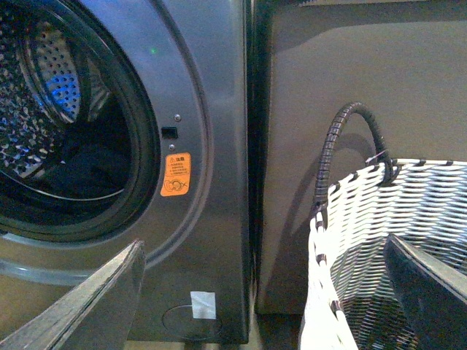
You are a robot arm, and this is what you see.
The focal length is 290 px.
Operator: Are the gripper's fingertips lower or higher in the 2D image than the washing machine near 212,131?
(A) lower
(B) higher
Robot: (A) lower
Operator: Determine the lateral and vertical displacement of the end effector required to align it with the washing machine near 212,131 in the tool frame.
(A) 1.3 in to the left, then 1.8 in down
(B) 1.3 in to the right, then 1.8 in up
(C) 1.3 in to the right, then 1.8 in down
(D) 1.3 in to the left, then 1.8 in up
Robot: (A) 1.3 in to the left, then 1.8 in down
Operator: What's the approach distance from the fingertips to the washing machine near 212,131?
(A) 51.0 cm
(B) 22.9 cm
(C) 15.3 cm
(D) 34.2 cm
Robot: (B) 22.9 cm
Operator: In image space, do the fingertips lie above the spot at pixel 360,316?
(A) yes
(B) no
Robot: (A) yes
